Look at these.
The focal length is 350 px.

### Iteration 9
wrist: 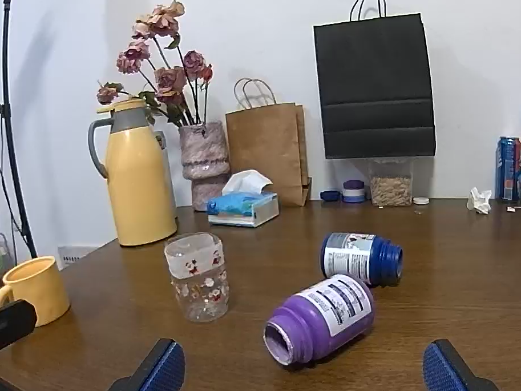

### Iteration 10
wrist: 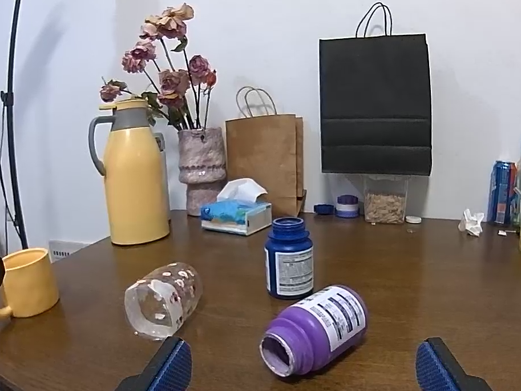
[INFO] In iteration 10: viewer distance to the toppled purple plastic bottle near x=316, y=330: 0.29 meters
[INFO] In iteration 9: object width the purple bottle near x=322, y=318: 0.06 meters
